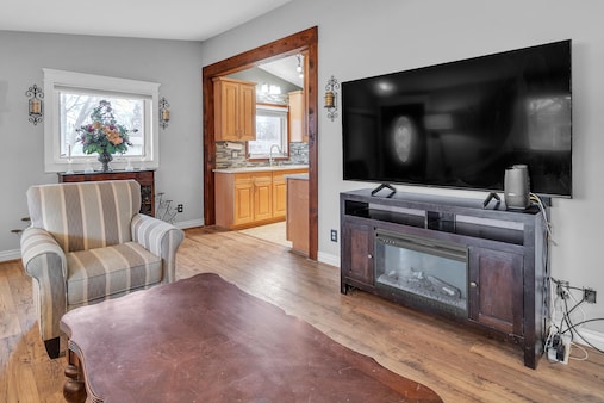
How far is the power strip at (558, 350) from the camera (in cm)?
204.3
